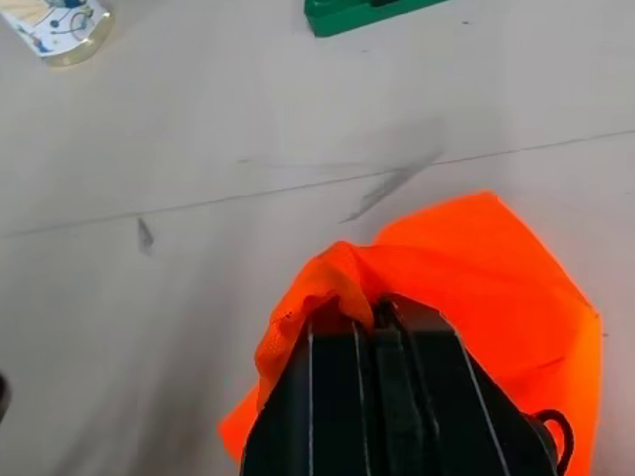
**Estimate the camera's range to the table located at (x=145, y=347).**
258 mm.

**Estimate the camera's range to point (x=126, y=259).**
296 mm.

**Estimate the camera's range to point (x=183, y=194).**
310 mm.

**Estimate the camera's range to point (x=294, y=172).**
289 mm.

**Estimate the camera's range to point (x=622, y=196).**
215 mm.

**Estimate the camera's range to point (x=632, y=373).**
178 mm.

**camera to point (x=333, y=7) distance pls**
327 mm.

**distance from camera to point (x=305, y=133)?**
303 mm.

